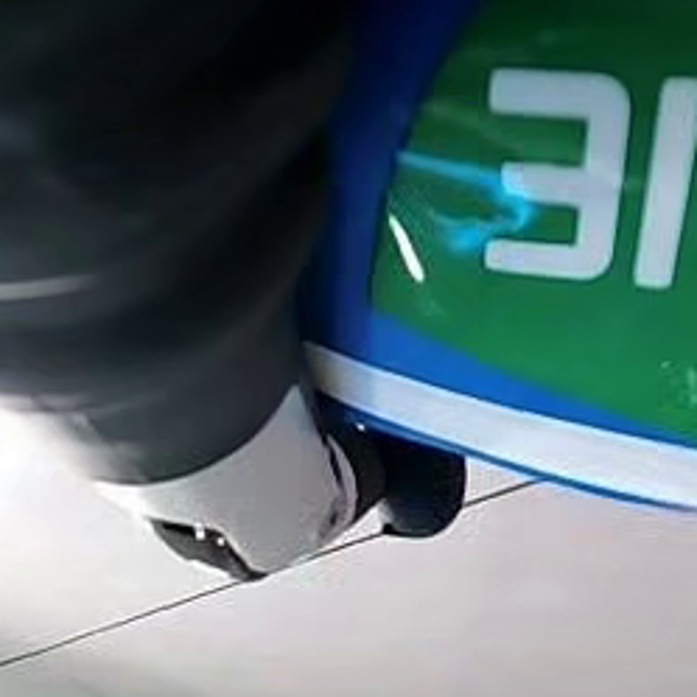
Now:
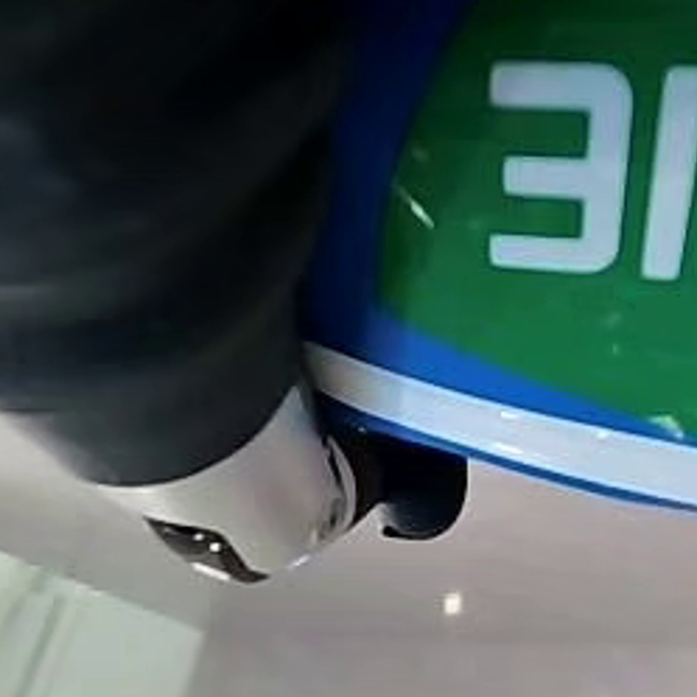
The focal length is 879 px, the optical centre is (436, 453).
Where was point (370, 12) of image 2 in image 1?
on the gripper
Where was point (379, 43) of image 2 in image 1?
on the gripper
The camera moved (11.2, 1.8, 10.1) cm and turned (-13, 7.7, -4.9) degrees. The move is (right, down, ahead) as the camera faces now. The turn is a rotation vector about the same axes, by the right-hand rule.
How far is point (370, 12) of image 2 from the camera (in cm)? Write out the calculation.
Match in image 1: it moves with the camera, so can't triangulate
Depth ≈ 8.4 cm
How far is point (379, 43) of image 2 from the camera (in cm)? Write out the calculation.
Match in image 1: it moves with the camera, so can't triangulate
Depth ≈ 8.6 cm
